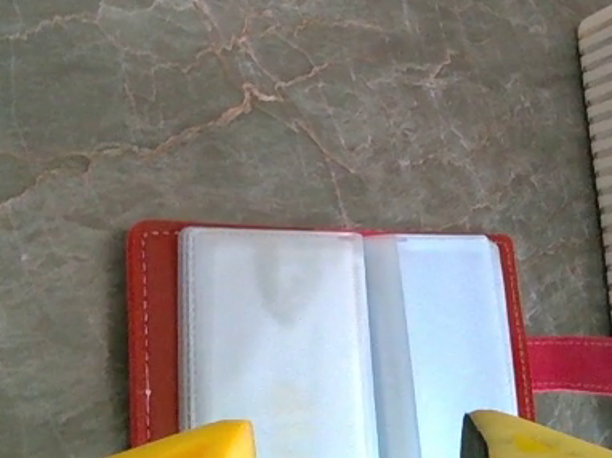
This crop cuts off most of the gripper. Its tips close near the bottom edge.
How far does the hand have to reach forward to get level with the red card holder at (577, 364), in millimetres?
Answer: roughly 123 millimeters
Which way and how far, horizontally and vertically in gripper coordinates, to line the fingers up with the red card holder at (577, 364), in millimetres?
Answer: right by 83 millimeters; down by 84 millimeters
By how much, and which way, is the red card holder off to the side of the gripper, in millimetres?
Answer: right by 83 millimeters
